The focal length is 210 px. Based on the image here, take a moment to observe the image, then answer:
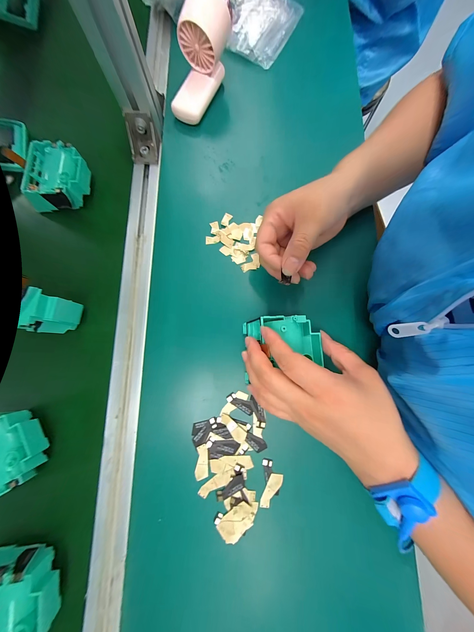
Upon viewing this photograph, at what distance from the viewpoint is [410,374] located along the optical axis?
17.0 cm

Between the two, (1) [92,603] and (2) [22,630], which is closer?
(2) [22,630]

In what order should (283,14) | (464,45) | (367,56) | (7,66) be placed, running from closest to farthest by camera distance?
(464,45)
(283,14)
(7,66)
(367,56)

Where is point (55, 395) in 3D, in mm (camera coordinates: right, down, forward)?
(-227, 99, 263)

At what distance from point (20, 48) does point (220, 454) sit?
0.70m

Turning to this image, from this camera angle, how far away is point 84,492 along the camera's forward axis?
0.857ft

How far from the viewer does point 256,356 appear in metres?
0.20

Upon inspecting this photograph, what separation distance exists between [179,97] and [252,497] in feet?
1.71

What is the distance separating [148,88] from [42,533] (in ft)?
1.76

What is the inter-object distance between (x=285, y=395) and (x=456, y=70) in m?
0.36

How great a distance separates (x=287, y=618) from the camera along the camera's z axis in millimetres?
353

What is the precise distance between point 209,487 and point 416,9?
0.94m

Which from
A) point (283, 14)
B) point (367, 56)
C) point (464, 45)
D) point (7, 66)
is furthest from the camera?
point (367, 56)

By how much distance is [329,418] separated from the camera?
16.6 centimetres

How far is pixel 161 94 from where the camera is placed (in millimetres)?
319

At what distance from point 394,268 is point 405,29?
687mm

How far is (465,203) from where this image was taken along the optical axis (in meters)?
0.16

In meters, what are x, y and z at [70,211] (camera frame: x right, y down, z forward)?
(-0.232, -0.145, 0.294)

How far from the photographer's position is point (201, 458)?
0.780ft

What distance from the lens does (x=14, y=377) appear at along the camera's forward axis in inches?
9.65

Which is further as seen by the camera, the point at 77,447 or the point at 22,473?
the point at 77,447

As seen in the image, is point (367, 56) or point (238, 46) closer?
point (238, 46)

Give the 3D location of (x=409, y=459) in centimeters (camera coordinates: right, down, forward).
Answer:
(13.3, 11.1, 16.3)
